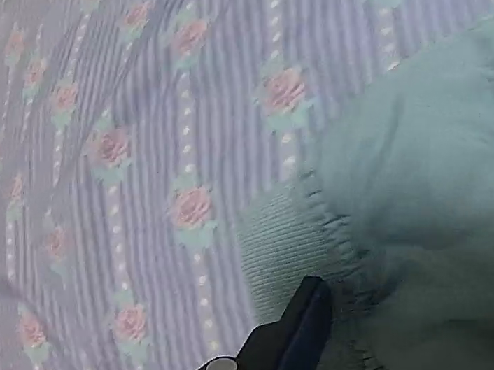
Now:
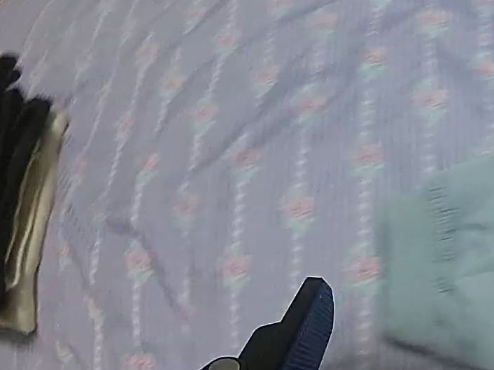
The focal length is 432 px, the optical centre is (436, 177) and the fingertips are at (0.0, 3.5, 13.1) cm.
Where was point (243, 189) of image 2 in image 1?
[116, 196]
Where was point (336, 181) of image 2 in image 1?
[242, 148]
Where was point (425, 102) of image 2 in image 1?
out of view
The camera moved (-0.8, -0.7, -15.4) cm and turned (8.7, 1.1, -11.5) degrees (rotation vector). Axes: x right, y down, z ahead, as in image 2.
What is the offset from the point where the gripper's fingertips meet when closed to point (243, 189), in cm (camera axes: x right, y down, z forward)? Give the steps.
In image 1: (116, 196)
Lens distortion: too large to triangulate
Estimated depth ~ 32.0 cm
Right of the camera ~ -15.4 cm
Down from the camera ~ 0.9 cm
Offset = (right, down, depth) - fingertips = (-15.4, 0.9, 32.0) - (0.0, 3.5, 13.1) = (-15.4, -2.6, 18.9) cm
Is that point where the fingertips would close? no
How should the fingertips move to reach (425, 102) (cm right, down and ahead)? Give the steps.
In image 1: out of view, so can't triangulate
Estimated depth ~ 35.0 cm
Right of the camera = (x - centre x) * depth / focal length = (425 - 436) * 35.0 / 432 = -0.9 cm
Down from the camera = (y - centre y) * depth / focal length = (102 - 177) * 35.0 / 432 = -6.1 cm
Offset = (right, down, depth) - fingertips = (-0.9, -6.1, 35.0) - (0.0, 3.5, 13.1) = (-0.9, -9.6, 21.9) cm
Is that point where the fingertips would close? no
